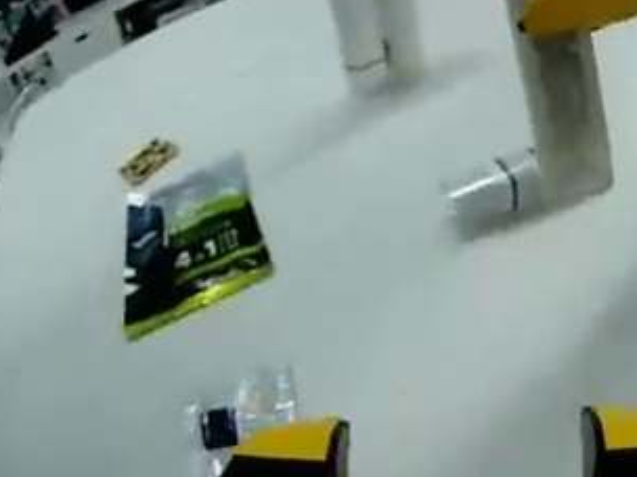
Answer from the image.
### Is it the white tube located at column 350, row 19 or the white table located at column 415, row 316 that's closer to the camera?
The white table

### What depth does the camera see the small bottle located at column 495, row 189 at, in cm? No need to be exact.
Around 24 centimetres

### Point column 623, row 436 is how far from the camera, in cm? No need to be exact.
Around 7 centimetres

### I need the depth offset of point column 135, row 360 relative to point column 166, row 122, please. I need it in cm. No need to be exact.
Around -24 centimetres

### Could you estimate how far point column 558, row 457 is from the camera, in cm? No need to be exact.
Around 15 centimetres

